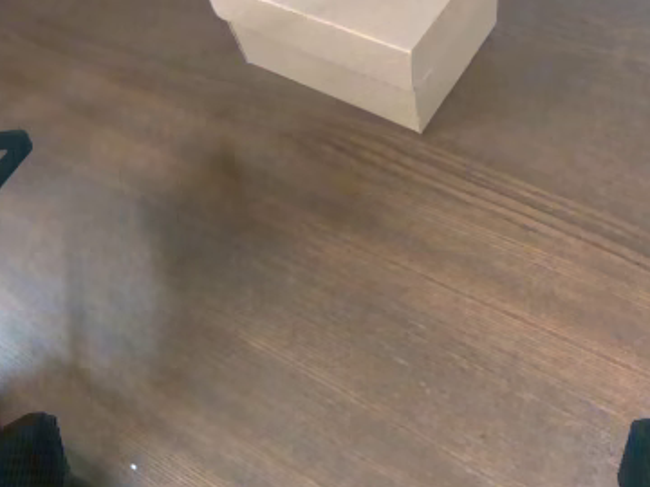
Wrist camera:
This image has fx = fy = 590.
**what depth is the surface at 298,374 at
Report lengths in inches.**
16.7

**Tell me how far into the scene the surface at 302,316 sits, measured from the camera. Report lengths in inches.**
17.4

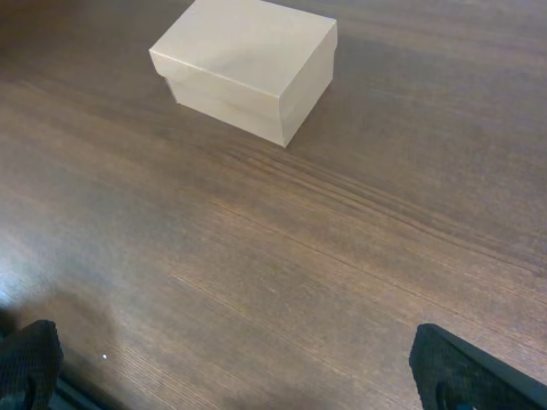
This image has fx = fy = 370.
**what depth is the surface at 348,19 at
Report lengths in inches.**
23.5

**Tell me how far into the scene the surface at 264,311 sits, measured from the camera. Report lengths in inches.**
16.0

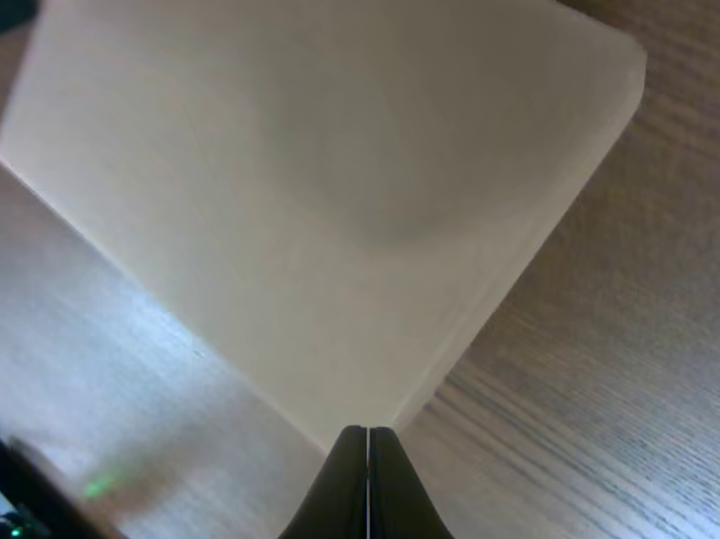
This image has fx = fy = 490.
**what depth is the surface at 626,435 at
Report lengths in inches.**
8.6

**Tell me how far into the scene the surface at 397,494 sits, measured from the camera. Report lengths in inches.**
2.6

